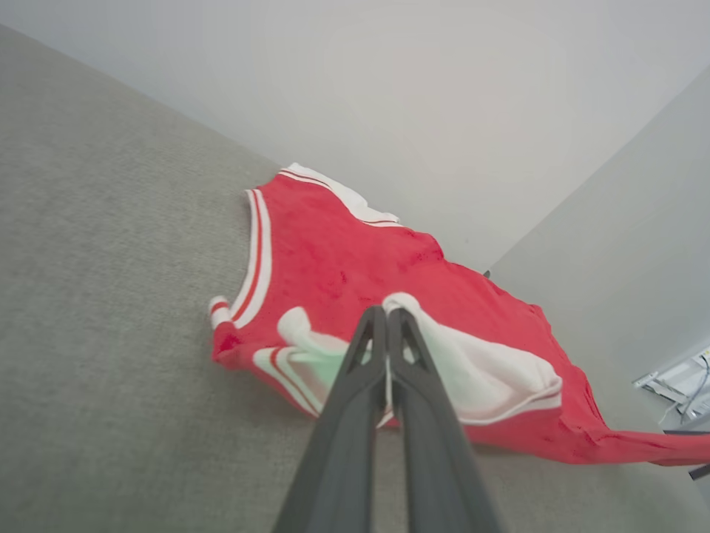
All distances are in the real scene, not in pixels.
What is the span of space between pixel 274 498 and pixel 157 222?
0.175 metres

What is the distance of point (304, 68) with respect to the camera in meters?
0.531

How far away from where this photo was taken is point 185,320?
0.204 metres

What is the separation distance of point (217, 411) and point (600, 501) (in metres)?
0.318

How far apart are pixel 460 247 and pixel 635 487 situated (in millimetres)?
509

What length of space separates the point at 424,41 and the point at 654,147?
1.535 feet

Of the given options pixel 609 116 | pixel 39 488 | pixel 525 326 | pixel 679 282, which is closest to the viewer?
pixel 39 488

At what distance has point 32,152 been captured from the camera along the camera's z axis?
0.757 ft

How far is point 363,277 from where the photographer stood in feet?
1.003

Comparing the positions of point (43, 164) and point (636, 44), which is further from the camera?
point (636, 44)

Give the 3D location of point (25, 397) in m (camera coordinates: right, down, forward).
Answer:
(-0.128, 0.051, 0.150)

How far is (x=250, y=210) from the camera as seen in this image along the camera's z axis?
301 millimetres

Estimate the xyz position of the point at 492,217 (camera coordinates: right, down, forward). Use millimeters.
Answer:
(277, -100, 709)

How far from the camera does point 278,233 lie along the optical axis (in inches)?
11.37

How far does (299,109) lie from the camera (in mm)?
569

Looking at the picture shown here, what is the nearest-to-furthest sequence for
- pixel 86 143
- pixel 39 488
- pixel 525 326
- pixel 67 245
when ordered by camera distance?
pixel 39 488, pixel 67 245, pixel 86 143, pixel 525 326

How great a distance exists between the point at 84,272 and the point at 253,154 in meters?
0.221

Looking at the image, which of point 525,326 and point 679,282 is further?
point 679,282

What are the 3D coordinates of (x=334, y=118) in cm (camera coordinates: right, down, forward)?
(-3.2, -23.7, 57.9)

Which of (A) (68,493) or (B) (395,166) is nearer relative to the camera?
(A) (68,493)

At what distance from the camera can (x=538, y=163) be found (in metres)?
0.627

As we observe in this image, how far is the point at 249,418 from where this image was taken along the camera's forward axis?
187 mm

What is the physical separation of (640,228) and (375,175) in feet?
1.919
